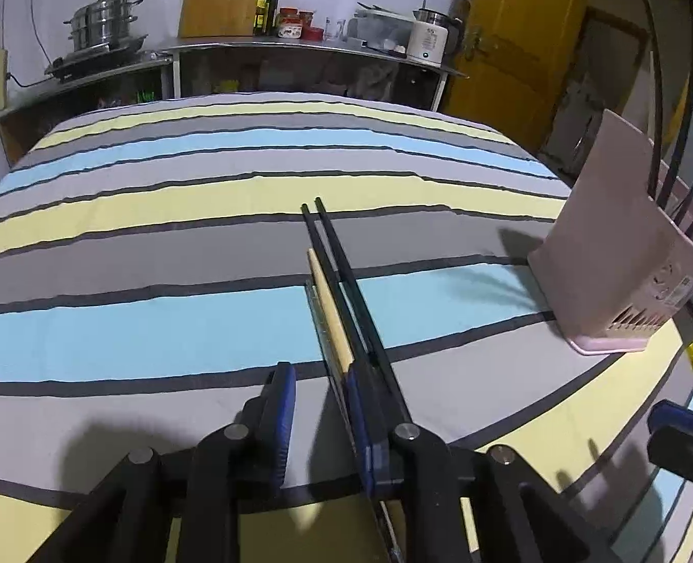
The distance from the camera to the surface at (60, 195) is 17 cm.
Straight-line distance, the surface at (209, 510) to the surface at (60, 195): 27 cm.
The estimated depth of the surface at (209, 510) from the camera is 5 cm.
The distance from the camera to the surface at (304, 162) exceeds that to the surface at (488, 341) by 9 cm.
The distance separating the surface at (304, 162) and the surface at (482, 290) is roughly 17 cm.
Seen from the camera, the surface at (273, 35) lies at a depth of 102 cm.
